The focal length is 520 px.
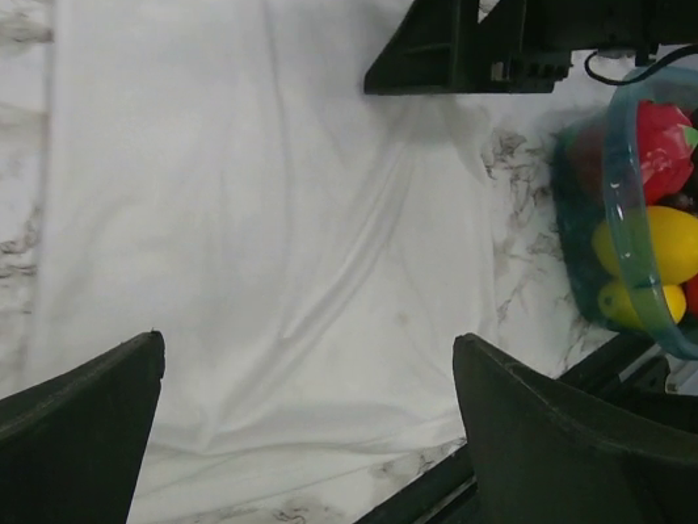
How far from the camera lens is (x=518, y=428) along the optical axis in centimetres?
10.1

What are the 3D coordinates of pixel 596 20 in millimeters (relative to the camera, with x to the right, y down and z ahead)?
(120, -117, 256)

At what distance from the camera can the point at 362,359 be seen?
0.322 metres

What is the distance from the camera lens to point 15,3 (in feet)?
0.751

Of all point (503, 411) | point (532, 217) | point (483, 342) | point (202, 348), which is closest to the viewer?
point (503, 411)

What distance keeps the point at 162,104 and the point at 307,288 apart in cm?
12.7

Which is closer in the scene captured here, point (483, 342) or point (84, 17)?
point (483, 342)

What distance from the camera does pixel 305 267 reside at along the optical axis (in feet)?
0.995

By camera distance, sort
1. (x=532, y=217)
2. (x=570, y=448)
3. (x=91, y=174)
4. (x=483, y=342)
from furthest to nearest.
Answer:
(x=532, y=217), (x=91, y=174), (x=483, y=342), (x=570, y=448)

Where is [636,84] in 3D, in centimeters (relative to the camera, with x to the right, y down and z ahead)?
(22.6, -13.9, 41.4)

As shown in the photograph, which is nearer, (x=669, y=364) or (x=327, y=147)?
(x=327, y=147)

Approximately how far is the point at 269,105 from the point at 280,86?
16 millimetres

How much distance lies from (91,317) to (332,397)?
143mm

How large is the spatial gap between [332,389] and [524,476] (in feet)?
0.705

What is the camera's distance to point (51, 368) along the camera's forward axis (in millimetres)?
218

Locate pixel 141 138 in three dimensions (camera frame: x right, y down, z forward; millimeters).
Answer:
(-104, -62, 255)

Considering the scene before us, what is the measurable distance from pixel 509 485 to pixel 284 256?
0.209 metres

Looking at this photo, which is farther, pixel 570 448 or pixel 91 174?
pixel 91 174

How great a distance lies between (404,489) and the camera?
1.089ft

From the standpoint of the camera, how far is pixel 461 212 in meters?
0.396

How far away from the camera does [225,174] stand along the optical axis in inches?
11.03

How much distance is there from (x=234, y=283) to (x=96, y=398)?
0.566 ft

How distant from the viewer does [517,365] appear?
0.385 feet
